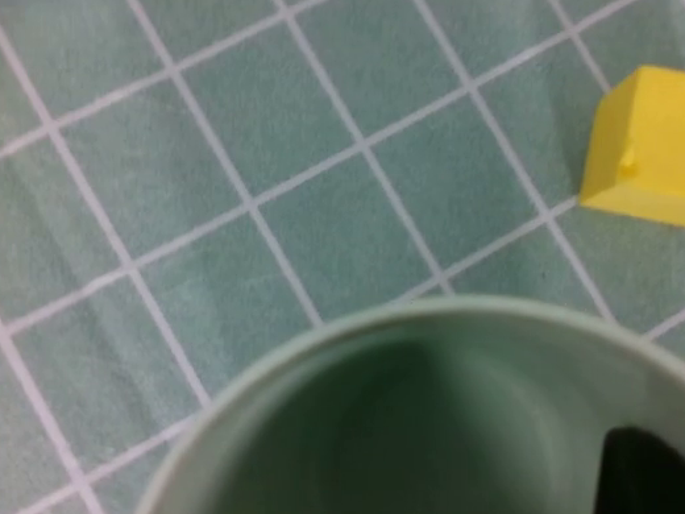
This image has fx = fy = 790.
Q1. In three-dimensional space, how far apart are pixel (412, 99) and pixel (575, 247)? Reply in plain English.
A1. Measured point to point, pixel (412, 99) and pixel (575, 247) are 3.0 in apart.

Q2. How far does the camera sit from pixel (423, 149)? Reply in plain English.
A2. In this image, the depth of pixel (423, 149) is roughly 10.6 in.

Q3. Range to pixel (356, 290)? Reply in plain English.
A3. The depth of pixel (356, 290) is 10.3 in.

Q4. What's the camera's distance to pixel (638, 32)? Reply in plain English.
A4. The photo places pixel (638, 32) at a depth of 11.3 in.

